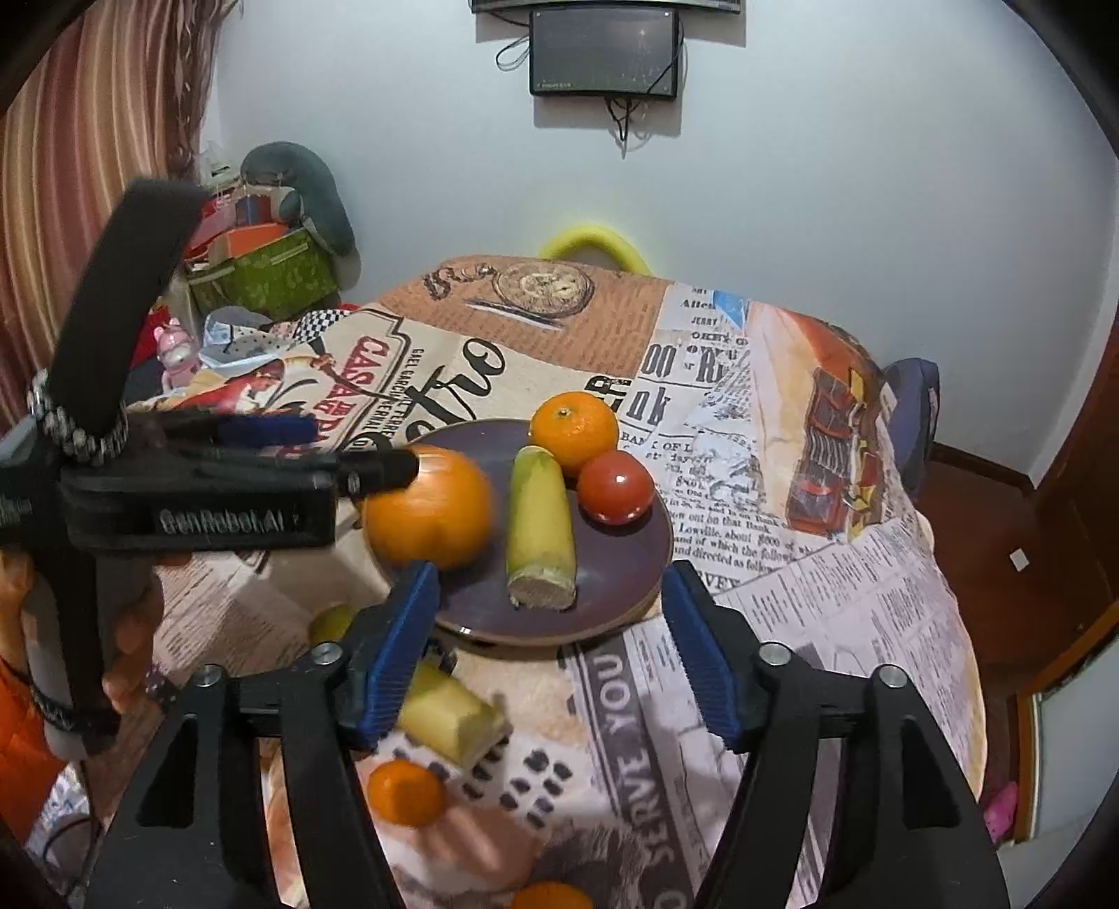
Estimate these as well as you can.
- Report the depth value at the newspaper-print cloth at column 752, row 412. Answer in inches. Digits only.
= 13.9
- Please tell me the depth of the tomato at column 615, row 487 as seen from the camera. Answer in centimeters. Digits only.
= 26.5
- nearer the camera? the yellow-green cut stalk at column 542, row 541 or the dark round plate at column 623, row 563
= yellow-green cut stalk
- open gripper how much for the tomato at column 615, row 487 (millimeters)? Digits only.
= 46
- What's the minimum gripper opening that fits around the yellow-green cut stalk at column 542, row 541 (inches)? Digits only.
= 1.3
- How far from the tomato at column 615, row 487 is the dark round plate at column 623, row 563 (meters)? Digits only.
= 0.047
